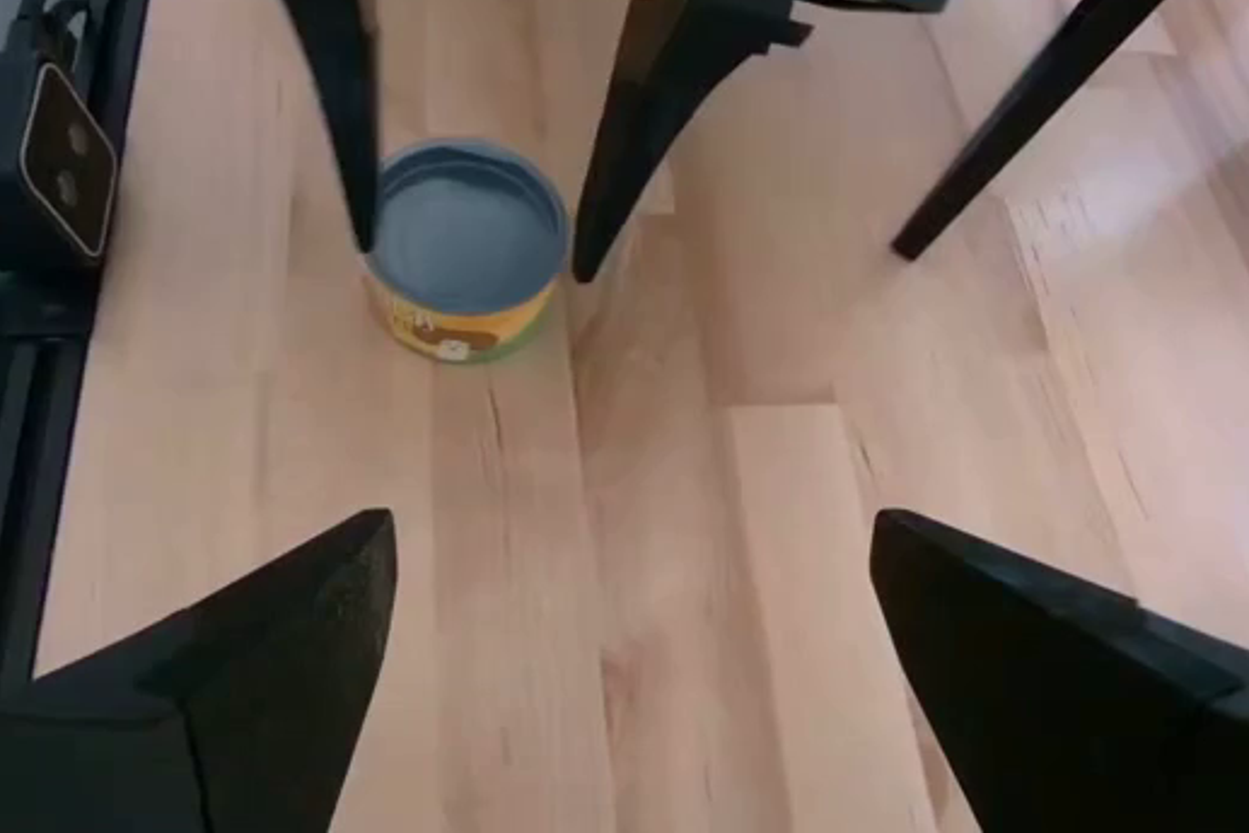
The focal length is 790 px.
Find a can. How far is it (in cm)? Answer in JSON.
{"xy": [467, 254], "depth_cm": 23.5}
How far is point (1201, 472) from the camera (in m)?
0.286
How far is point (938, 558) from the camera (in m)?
0.091
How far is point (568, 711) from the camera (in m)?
0.218
